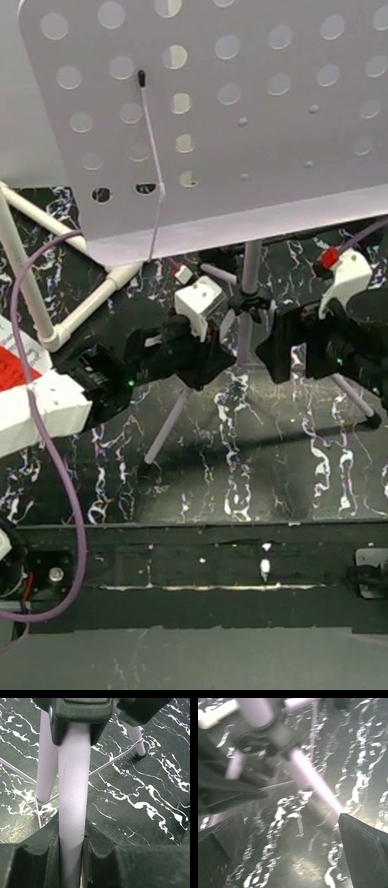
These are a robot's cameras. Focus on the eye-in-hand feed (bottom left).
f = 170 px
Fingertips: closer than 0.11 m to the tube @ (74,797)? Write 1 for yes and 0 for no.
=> 1
